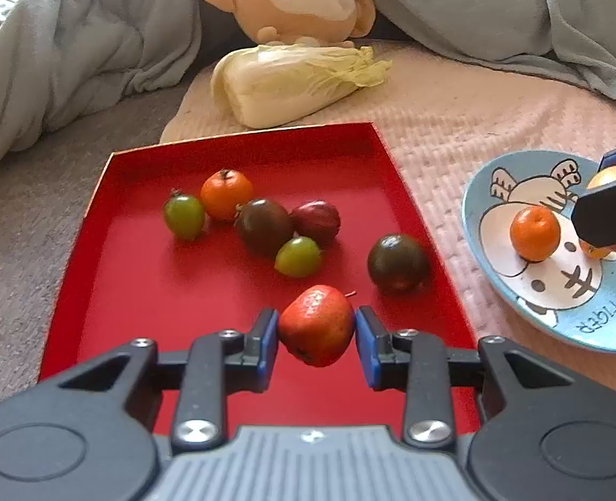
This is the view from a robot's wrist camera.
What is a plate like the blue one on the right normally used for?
It is normally used for serving or holding food.
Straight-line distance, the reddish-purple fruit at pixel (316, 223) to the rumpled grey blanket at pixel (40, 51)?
16.3 inches.
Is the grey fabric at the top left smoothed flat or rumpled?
Rumpled
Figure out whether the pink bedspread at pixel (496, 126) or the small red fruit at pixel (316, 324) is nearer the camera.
The small red fruit.
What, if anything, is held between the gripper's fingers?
The gripper is holding a round, orange-red fruit with a short stem.
